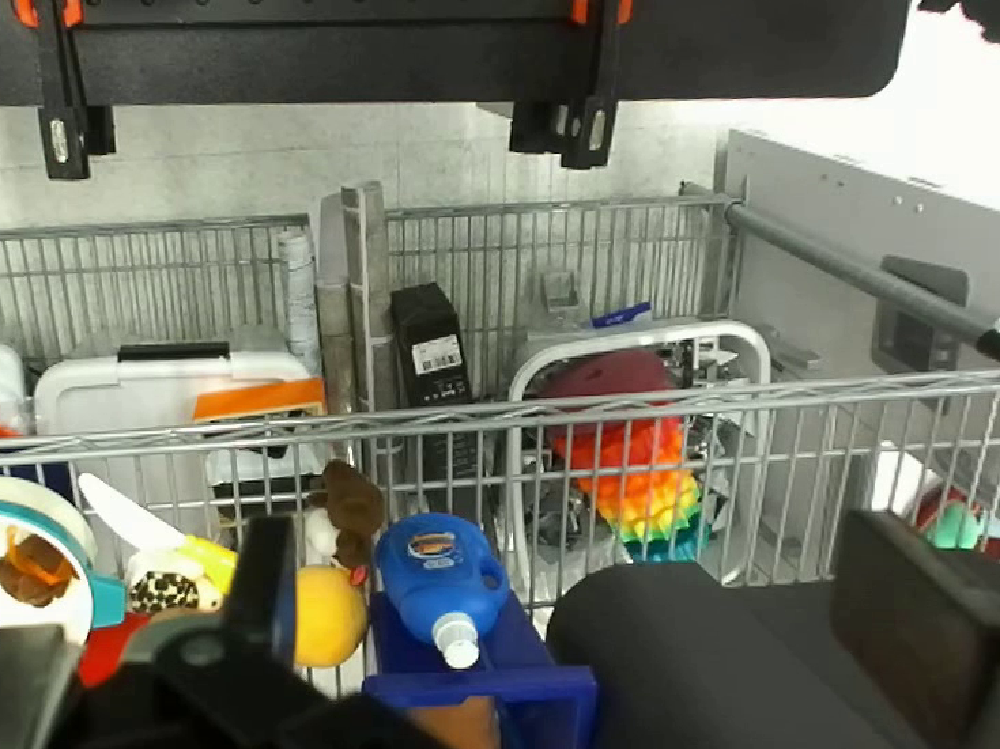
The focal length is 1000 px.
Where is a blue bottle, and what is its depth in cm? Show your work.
Position in the image: (444, 579)
Edges: (398, 613), (496, 561)
Span in pixels = sqrt((496 - 398)^2 + (613 - 561)^2) = 111 px
Actual span: about 7.0 cm
Depth = focal length * actual span / span in pixels = 1000 * 7.0 / 111 = 63.1 cm
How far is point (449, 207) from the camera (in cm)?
119.6
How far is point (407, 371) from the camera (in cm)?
112.0
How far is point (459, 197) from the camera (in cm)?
129.3
